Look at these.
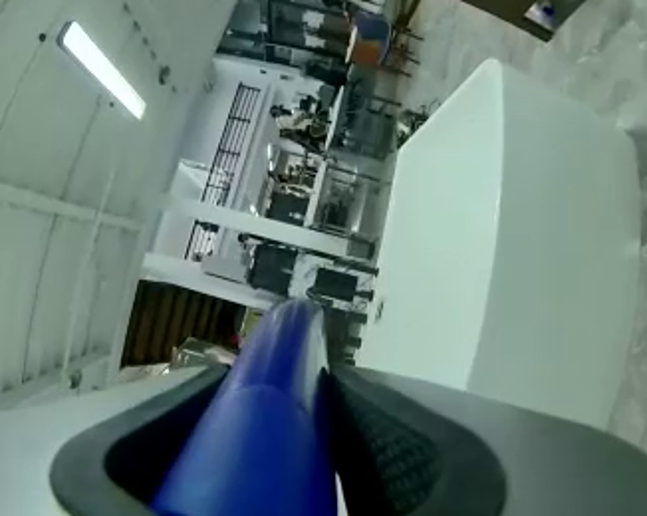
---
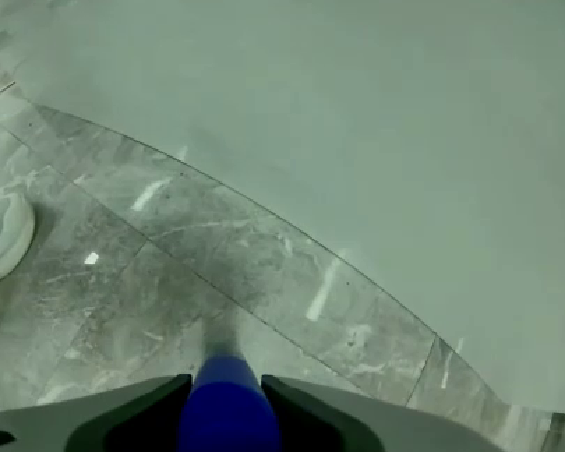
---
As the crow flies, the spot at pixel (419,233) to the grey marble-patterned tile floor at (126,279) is 29 cm.
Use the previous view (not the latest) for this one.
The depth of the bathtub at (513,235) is 59 cm.
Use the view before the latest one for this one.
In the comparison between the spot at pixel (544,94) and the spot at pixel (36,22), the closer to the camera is the spot at pixel (544,94).
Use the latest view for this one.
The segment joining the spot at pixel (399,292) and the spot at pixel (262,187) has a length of 20 cm.
